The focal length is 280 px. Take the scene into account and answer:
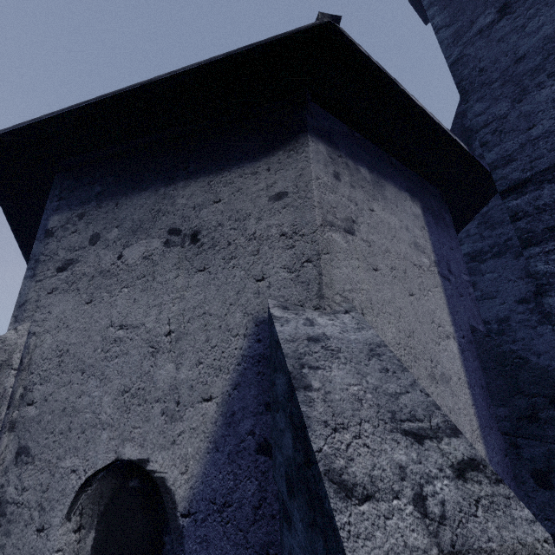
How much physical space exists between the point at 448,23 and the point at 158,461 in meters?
6.57

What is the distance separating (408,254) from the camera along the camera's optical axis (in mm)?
3137

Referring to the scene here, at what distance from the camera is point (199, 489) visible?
6.25 feet

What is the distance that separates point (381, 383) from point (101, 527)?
2404mm

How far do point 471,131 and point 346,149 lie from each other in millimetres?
4956

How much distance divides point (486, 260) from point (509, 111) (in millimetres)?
2983

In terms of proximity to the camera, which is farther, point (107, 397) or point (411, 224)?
point (411, 224)

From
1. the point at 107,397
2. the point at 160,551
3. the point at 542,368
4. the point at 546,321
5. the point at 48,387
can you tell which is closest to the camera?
the point at 160,551

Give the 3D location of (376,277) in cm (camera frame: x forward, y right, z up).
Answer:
(262, 94, 0)

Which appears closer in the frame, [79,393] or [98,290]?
[79,393]

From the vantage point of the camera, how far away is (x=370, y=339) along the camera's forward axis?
1.81 meters

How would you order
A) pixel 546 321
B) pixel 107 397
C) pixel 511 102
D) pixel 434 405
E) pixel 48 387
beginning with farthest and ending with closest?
pixel 546 321
pixel 511 102
pixel 48 387
pixel 107 397
pixel 434 405

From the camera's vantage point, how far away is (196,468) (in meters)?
1.96

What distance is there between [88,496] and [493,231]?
23.2 feet

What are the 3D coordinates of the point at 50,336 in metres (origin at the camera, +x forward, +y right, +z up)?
(2.73, -2.23, -0.58)

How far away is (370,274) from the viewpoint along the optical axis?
2.58m

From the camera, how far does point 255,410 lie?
198 cm

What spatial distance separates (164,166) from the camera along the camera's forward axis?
3125 millimetres

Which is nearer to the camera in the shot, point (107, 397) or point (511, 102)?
point (107, 397)

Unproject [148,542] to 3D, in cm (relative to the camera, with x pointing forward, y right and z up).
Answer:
(202, -94, -193)

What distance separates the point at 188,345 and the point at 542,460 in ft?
12.2

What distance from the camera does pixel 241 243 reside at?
2.49 metres

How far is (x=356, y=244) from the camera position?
260 cm
